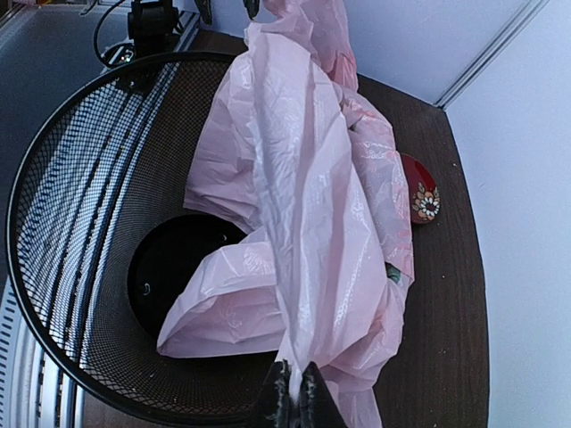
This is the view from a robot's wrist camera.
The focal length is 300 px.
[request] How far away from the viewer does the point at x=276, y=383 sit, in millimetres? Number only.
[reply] 75
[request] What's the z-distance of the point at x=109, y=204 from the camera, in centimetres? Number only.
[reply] 38.4
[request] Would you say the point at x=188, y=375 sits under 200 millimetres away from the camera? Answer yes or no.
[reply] No
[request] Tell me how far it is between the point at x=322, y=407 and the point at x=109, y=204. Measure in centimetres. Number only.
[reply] 42.2
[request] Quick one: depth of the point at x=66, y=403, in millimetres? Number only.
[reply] 257
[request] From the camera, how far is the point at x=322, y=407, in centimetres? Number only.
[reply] 6.4
